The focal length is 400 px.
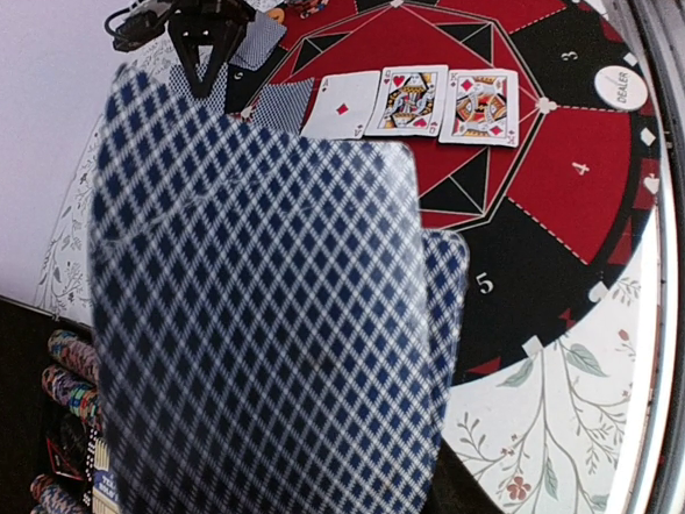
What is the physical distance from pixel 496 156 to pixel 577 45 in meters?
0.146

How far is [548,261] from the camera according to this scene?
0.245 metres

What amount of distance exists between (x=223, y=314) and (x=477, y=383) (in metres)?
0.230

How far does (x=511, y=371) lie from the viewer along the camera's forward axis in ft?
0.775

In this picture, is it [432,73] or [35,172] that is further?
[35,172]

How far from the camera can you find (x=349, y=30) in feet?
1.235

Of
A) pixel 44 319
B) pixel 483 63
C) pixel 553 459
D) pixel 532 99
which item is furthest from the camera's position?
pixel 44 319

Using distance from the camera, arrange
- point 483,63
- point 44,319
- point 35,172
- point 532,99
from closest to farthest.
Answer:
point 532,99 → point 483,63 → point 44,319 → point 35,172

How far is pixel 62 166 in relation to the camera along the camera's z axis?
49.8cm

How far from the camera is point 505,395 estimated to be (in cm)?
23.3

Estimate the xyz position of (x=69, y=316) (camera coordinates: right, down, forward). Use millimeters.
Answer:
(-350, 79, 422)

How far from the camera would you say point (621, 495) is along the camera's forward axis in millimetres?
183

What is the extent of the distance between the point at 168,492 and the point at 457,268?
0.061 metres

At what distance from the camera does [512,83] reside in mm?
289

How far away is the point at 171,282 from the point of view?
4.9cm

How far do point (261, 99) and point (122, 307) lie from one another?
39.0 cm

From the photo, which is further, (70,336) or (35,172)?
(35,172)

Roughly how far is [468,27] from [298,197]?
0.361 meters

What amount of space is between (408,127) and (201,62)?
218 mm

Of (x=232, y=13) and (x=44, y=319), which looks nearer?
(x=232, y=13)

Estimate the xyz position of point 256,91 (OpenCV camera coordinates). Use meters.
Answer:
(-0.093, -0.179, 0.397)

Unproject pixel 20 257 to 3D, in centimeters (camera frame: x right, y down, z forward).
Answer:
(-47.3, 0.4, 45.0)

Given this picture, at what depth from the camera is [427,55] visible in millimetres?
331
